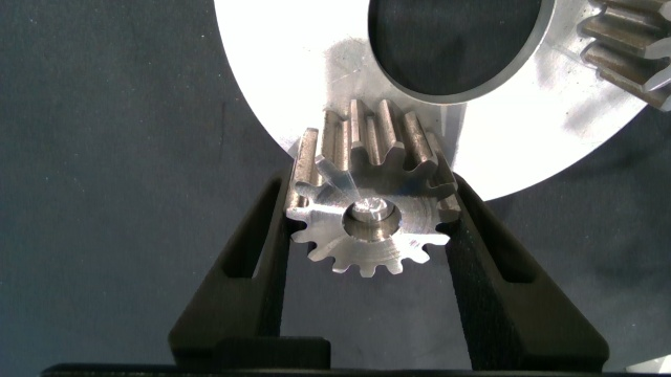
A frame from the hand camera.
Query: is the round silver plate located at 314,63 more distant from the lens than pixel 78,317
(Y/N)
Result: N
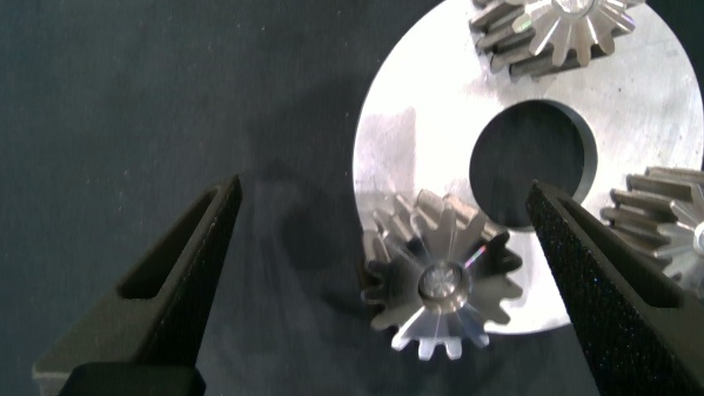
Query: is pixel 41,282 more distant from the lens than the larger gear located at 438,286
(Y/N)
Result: Y
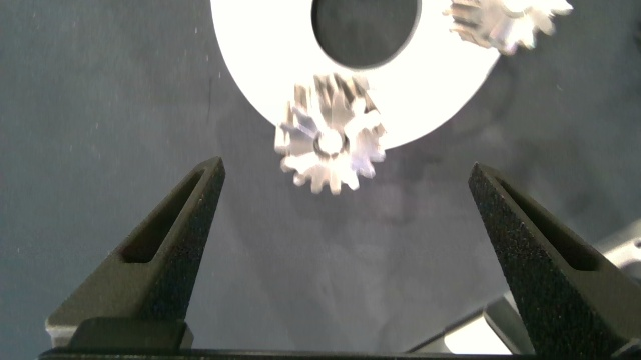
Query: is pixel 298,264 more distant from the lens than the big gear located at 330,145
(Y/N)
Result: Y
